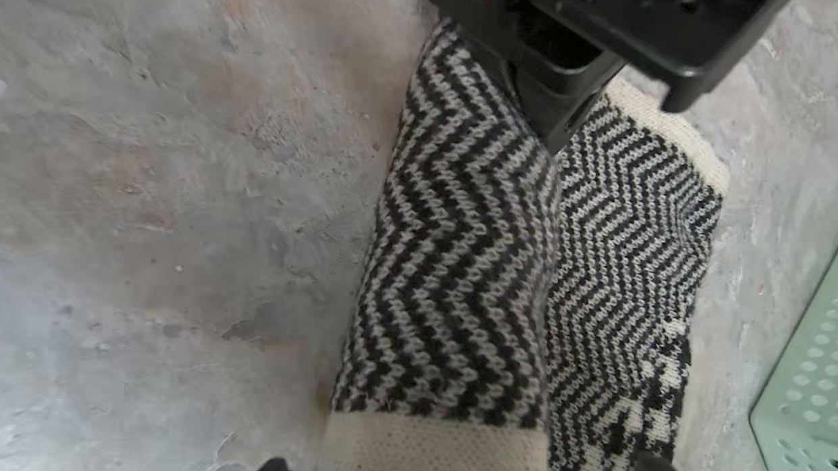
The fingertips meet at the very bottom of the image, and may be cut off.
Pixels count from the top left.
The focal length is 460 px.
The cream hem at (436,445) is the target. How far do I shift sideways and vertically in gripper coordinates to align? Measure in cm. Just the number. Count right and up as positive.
-1.0, -2.1
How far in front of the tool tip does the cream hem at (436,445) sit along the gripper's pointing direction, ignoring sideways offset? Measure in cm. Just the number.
1.9
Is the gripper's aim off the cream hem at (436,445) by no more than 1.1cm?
No.
